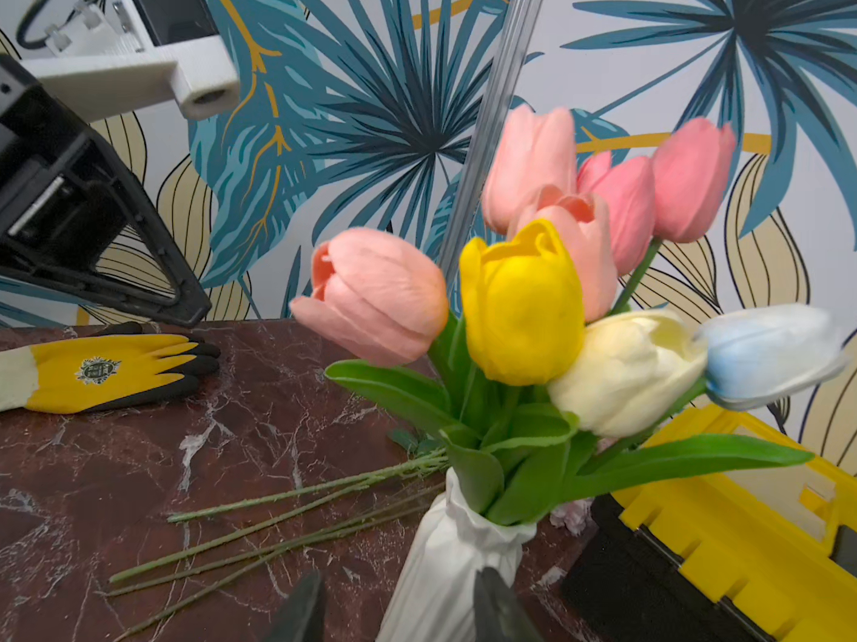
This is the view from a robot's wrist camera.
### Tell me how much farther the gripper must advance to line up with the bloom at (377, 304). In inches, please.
1.5

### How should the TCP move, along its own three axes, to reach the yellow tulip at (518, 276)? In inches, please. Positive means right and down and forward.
[1.1, -2.3, 1.4]

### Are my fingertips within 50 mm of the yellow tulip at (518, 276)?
No.

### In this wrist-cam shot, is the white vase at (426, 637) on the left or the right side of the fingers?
right

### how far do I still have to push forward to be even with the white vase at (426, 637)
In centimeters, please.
8.9

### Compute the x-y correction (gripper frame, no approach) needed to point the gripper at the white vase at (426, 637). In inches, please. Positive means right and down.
[0.6, 6.6]

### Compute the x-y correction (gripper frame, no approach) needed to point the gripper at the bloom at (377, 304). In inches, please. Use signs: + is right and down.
[-0.2, -2.0]

